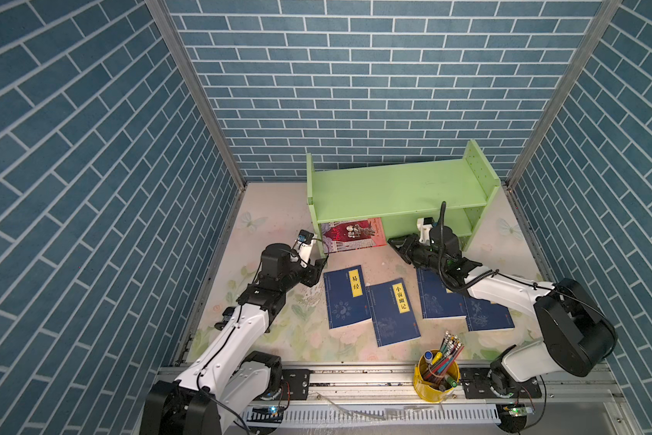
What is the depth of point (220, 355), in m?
0.468
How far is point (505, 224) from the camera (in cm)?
111.3
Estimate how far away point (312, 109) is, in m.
1.014
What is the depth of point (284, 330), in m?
0.852
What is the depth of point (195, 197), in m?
0.951
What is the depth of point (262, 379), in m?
0.622
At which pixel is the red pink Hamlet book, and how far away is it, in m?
(344, 235), 0.908 m
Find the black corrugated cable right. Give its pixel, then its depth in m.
(462, 286), 0.658 m
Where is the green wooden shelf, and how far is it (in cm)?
(397, 193), 83.7 cm
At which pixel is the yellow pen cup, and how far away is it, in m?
(436, 375), 0.689 m
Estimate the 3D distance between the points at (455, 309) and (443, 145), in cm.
62.4
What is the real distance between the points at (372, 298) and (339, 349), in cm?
17.7
